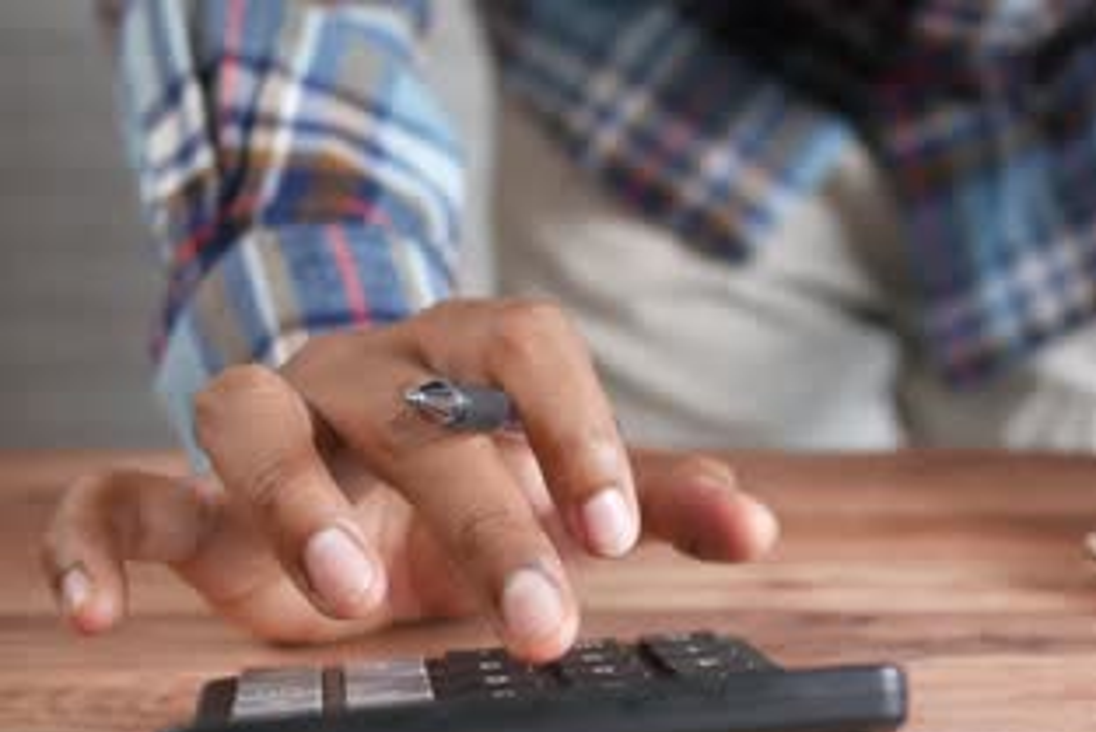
3D dist the shirt cuff at (288, 302) to pixel (348, 54): 126 mm.
distance camera to pixel (992, 43): 1214 mm.
range to the shirt cuff at (288, 302): 880 mm.
